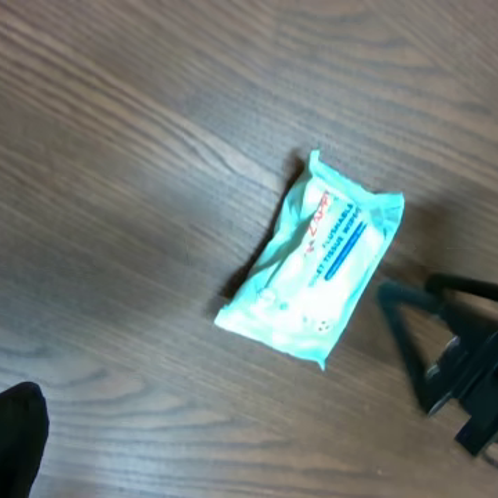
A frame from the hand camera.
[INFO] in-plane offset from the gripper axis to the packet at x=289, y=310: 0.010 metres right and 0.082 metres down
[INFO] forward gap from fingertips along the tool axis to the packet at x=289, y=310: 0.161 metres
